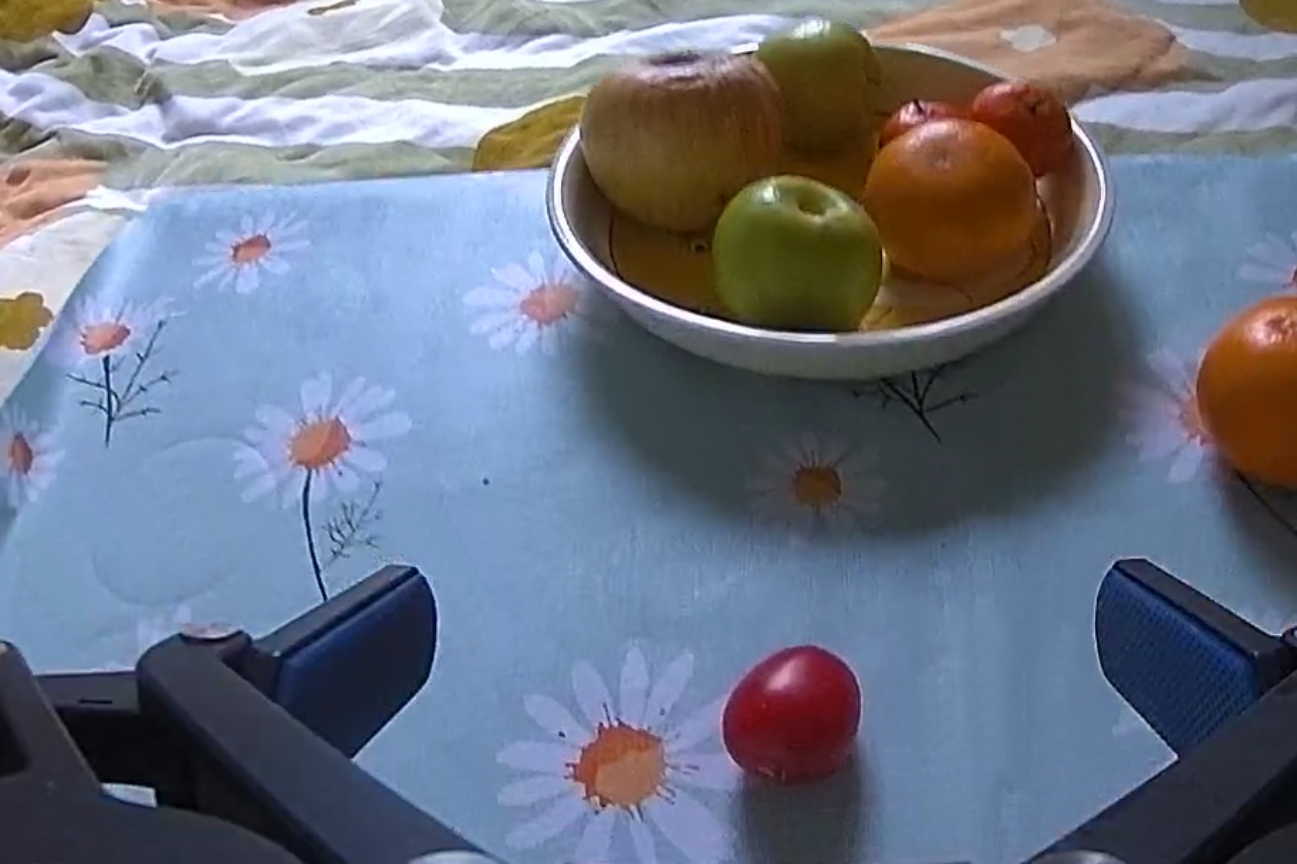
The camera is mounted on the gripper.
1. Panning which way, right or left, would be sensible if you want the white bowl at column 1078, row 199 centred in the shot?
Right
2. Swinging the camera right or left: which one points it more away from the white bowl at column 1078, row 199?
Left
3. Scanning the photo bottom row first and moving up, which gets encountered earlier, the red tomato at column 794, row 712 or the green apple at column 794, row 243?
The red tomato
